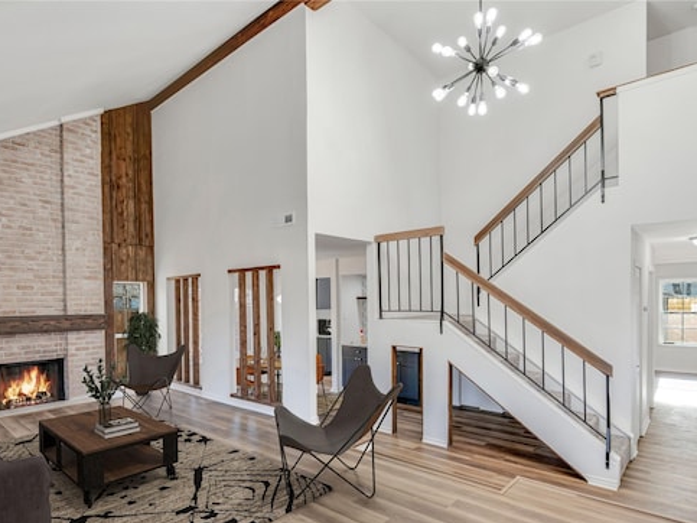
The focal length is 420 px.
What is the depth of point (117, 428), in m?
3.389
